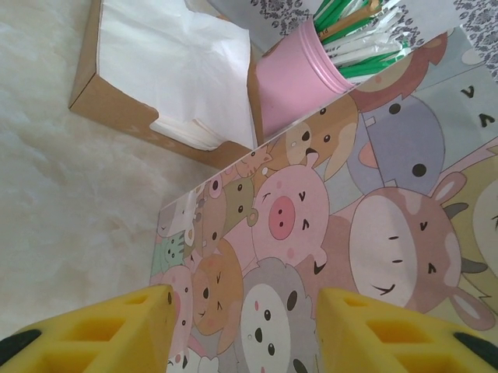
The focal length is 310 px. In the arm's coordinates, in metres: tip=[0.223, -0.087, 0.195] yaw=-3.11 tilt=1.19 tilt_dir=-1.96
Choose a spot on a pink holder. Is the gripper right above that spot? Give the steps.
Pink holder: at (299, 81)
Going straight down, the gripper lands at: (49, 338)
Offset right in the image ≈ 0.167 m
Offset up in the image ≈ 0.308 m
Image right, in the arm's axes = (cos(yaw), sin(yaw)) = (cos(-3.11), sin(-3.11)) = (-1.000, -0.032)
Image up, in the arm's axes = (-sin(yaw), cos(yaw)) = (0.032, -1.000)
Move = offset right * image right + offset up * image up = 0.167 * (-1.000, -0.032) + 0.308 * (0.032, -1.000) = (-0.157, -0.313) m
Target = tip + move = (0.223, -0.087) + (-0.157, -0.313) = (0.066, -0.400) m
Length of the move = sqrt((-0.157)^2 + (-0.313)^2) = 0.350 m
Lined up (within 0.02 m)? 0.350 >= 0.02, so no
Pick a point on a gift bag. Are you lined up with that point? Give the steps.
Gift bag: at (370, 201)
Going straight down, the gripper lands at: (49, 338)
Offset right in the image ≈ 0.058 m
Offset up in the image ≈ 0.049 m
Image right, in the arm's axes = (cos(yaw), sin(yaw)) = (cos(-3.11), sin(-3.11)) = (-1.000, -0.032)
Image up, in the arm's axes = (-sin(yaw), cos(yaw)) = (0.032, -1.000)
Move = offset right * image right + offset up * image up = 0.058 * (-1.000, -0.032) + 0.049 * (0.032, -1.000) = (-0.056, -0.051) m
Target = tip + move = (0.223, -0.087) + (-0.056, -0.051) = (0.167, -0.138) m
Length of the move = sqrt((-0.056)^2 + (-0.051)^2) = 0.076 m
Lined up (within 0.02 m)? 0.076 >= 0.02, so no
